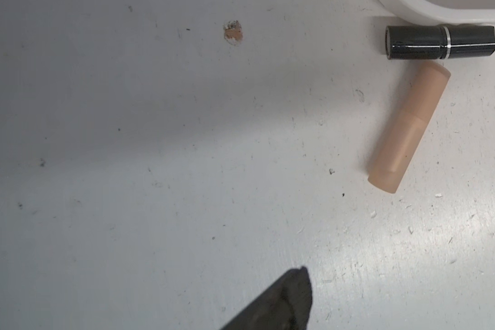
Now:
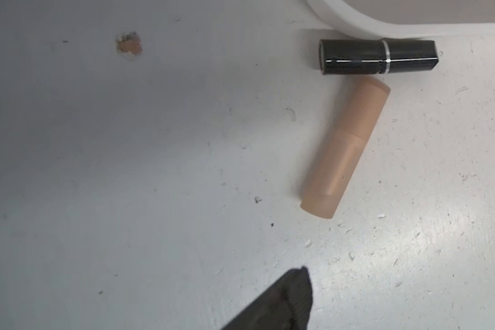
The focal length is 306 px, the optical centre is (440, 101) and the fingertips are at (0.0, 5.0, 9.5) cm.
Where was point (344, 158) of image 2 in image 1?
[406, 138]
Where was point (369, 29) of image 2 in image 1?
[430, 14]
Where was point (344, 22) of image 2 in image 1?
[407, 8]
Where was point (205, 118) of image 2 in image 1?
[290, 97]
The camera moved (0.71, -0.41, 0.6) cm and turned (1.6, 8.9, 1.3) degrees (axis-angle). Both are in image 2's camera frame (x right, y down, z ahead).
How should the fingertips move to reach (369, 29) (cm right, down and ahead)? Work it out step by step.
Same point in image 1: (430, 14)
Lens distortion: small, but non-square pixels can throw off triangulation
Depth by eye: about 15.4 cm
Right of the camera: about -3.6 cm
Down from the camera: about -3.4 cm
From the fingertips = (right, down, depth) - fingertips = (-3.6, -3.4, 15.4) - (0.0, 5.0, 9.5) = (-3.6, -8.4, 5.9) cm
Between the fingers? no
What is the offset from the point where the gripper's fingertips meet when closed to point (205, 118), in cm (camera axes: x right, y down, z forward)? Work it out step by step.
Same point in image 1: (290, 97)
Lens distortion: small
Corrected for the turn = (290, 97) rotated by (-1.6, -8.9, -1.3) degrees = (226, 110)
Shift in x = 226 - 205 = 21 px
Pixels from centre = 226 - 440 = -214 px
Depth = (focal length * move right - pixels from centre * move ahead) / shift = (306 * 0.71 - (-214) * 0.6) / 21 = (217.26 - (-128.4)) / 21 = 345.66 / 21 = 16.5 cm
Right of the camera = (x - centre x) * depth / focal length = (205 - 440) * 16.5 / 306 = -12.7 cm
Down from the camera = (y - centre y) * depth / focal length = (118 - 101) * 16.5 / 306 = 0.9 cm
From the fingertips = (right, down, depth) - fingertips = (-12.7, 0.9, 16.5) - (0.0, 5.0, 9.5) = (-12.7, -4.1, 7.0) cm
Between the fingers? no
